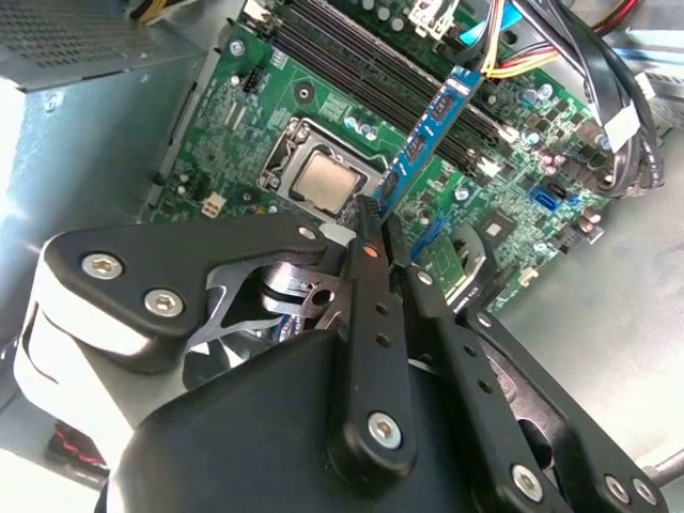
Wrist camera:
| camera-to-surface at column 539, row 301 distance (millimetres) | 283 |
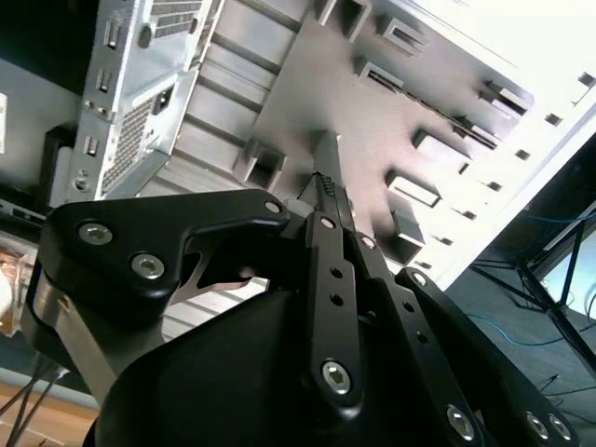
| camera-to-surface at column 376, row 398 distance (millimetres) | 74 |
